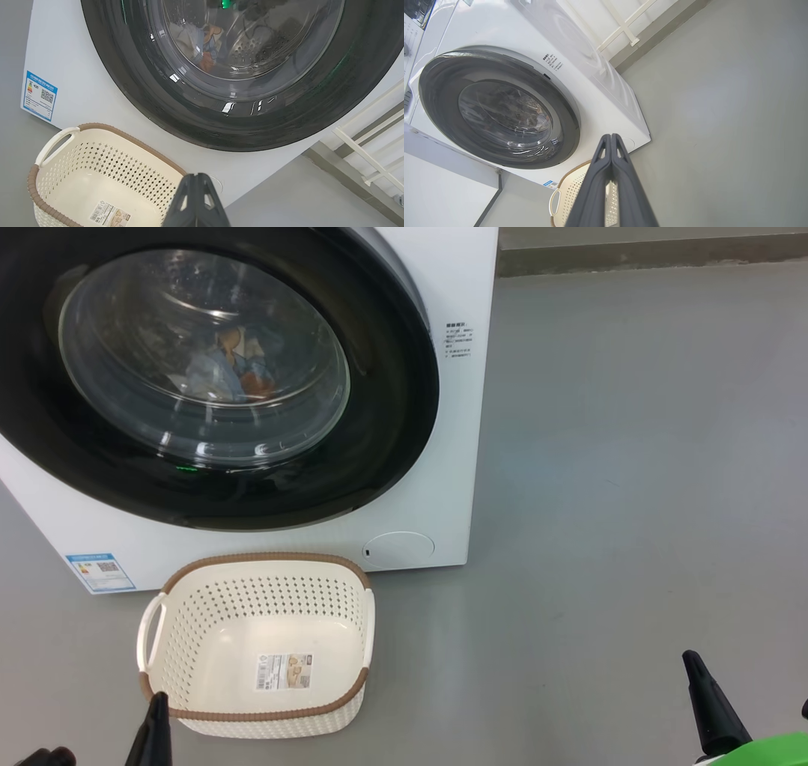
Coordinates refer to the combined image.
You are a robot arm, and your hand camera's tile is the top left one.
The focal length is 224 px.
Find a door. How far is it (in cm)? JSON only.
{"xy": [267, 122], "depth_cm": 39.6}
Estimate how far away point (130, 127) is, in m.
0.490
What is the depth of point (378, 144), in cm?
140.3
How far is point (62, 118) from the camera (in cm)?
49.9
